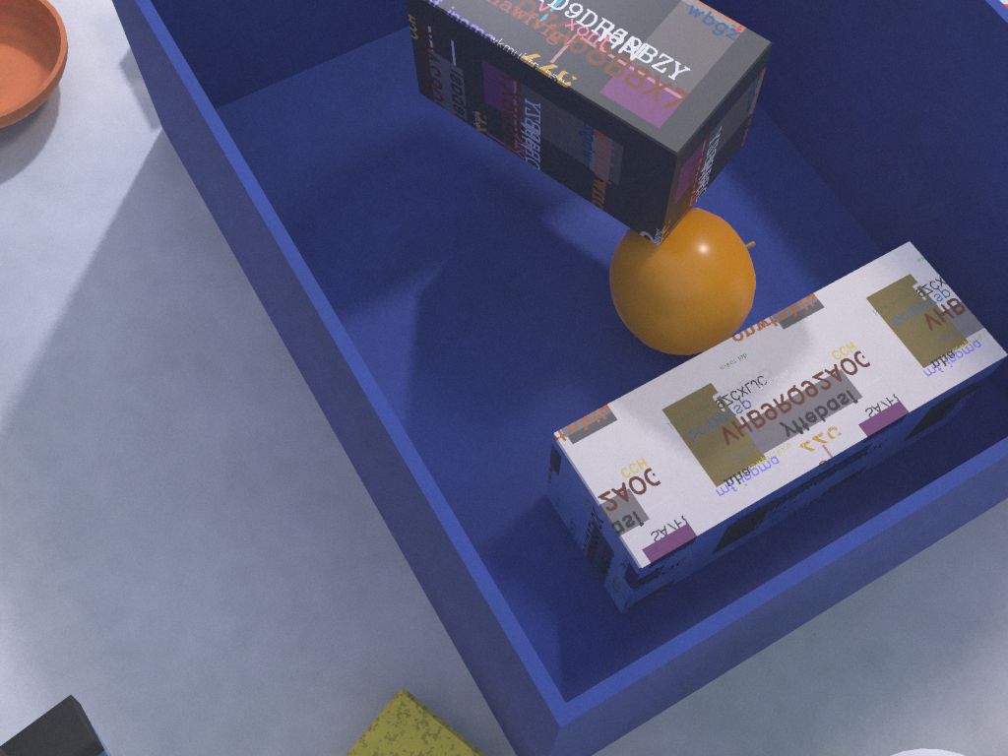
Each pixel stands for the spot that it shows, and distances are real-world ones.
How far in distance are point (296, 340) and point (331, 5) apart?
21.3cm

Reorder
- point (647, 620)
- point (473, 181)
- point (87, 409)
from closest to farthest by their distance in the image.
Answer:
1. point (647, 620)
2. point (87, 409)
3. point (473, 181)

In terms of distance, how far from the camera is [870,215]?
0.60 metres

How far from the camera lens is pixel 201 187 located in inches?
23.38

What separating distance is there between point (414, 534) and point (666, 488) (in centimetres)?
10.5

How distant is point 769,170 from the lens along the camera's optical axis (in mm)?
631

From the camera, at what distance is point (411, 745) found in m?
0.48

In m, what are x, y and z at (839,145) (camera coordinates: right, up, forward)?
(0.173, 0.120, 0.601)

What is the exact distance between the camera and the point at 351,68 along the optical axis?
2.154 feet

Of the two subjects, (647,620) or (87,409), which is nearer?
(647,620)

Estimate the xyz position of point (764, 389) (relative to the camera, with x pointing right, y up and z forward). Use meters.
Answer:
(0.111, -0.005, 0.496)

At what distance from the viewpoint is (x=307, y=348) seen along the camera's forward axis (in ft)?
1.61

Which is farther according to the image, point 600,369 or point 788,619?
point 600,369

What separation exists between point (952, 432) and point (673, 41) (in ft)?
0.78

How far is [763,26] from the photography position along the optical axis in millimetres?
612

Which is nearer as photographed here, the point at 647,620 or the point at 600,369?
the point at 647,620

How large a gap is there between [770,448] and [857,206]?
0.623 feet

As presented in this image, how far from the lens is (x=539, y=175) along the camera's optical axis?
627 millimetres

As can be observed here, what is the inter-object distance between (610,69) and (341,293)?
0.628 ft

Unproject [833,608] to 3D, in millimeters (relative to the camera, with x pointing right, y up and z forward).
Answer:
(150, -106, 531)

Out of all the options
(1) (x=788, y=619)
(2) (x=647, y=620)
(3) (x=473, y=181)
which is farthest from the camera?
(3) (x=473, y=181)

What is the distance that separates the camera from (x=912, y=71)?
0.53 m

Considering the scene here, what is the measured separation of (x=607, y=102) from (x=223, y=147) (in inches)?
6.06
